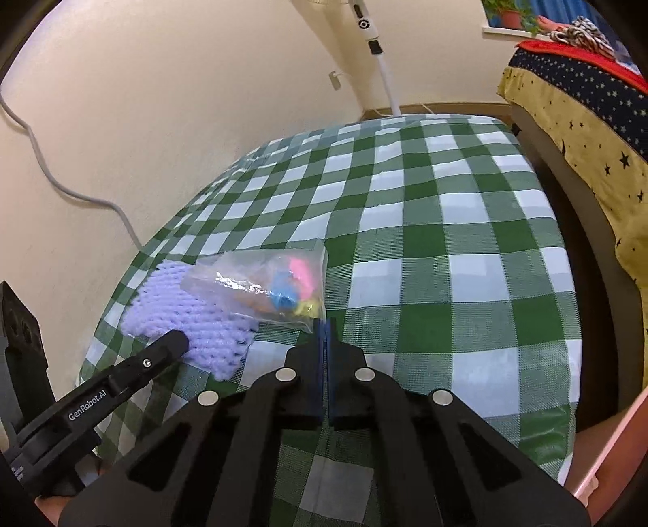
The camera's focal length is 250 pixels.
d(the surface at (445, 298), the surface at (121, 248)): 39.8cm
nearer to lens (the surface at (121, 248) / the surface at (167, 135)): the surface at (121, 248)
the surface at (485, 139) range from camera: 19.1cm
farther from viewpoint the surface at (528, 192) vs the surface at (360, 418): the surface at (528, 192)
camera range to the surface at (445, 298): 11.7cm
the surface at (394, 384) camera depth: 7.2cm
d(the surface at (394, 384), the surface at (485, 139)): 25.2cm
